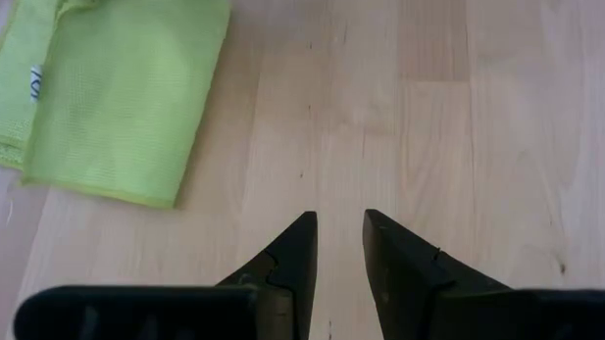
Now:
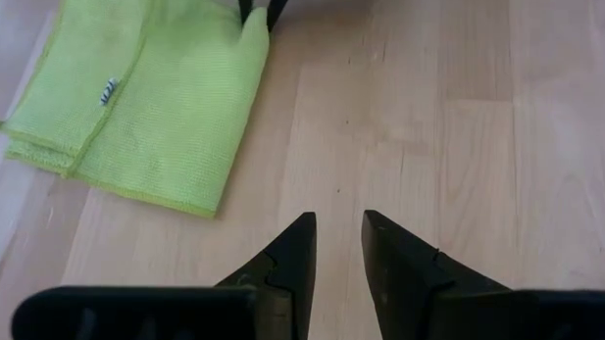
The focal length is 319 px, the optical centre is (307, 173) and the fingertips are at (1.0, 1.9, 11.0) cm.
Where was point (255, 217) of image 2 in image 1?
[217, 206]
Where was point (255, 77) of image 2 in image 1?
[210, 63]
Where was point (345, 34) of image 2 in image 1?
[306, 20]
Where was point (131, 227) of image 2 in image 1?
[92, 222]
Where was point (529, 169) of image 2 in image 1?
[485, 146]
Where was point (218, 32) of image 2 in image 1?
[166, 24]
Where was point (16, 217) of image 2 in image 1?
out of view
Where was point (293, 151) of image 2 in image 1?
[255, 138]
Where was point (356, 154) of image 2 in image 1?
[318, 138]
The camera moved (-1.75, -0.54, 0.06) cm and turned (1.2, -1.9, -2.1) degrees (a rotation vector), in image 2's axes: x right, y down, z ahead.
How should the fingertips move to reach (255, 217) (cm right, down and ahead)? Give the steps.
Match in image 1: (217, 206)
Lens distortion: small
With the camera's turn undone = (217, 206) rotated by (-1.2, 1.9, 2.1) degrees = (227, 209)
Shift in x = 227 - 255 = -28 px
Pixels from centre = 227 - 307 = -80 px
Depth = (focal length × move right - pixels from centre × move ahead) / shift = (319 × (-1.75) - (-80) × 0.06) / (-28) = (-558.25 - (-4.8)) / (-28) = -553.45 / (-28) = 19.8 cm
Right of the camera = (x - centre x) × depth / focal length = (255 - 307) × 19.8 / 319 = -3.2 cm
Down from the camera = (y - centre y) × depth / focal length = (217 - 173) × 19.8 / 319 = 2.7 cm
From the fingertips = (right, down, depth) - fingertips = (-3.2, 2.7, 19.8) - (1.0, 1.9, 11.0) = (-4.2, 0.8, 8.8) cm
Is that point where the fingertips would close? no
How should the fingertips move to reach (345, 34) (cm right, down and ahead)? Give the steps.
Match in image 1: (306, 20)
Lens distortion: small
With the camera's turn undone = (306, 20) rotated by (-1.2, 1.9, 2.1) degrees = (322, 28)
Shift in x = 322 - 345 = -23 px
Pixels from centre = 322 - 307 = 15 px
Depth = (focal length × move right - pixels from centre × move ahead) / shift = (319 × (-1.75) - 15 × 0.06) / (-23) = (-558.25 - 0.9) / (-23) = -559.15 / (-23) = 24.3 cm
Right of the camera = (x - centre x) × depth / focal length = (345 - 307) × 24.3 / 319 = 2.9 cm
Down from the camera = (y - centre y) × depth / focal length = (34 - 173) × 24.3 / 319 = -10.6 cm
From the fingertips = (right, down, depth) - fingertips = (2.9, -10.6, 24.3) - (1.0, 1.9, 11.0) = (1.9, -12.5, 13.3) cm
Is that point where the fingertips would close? no
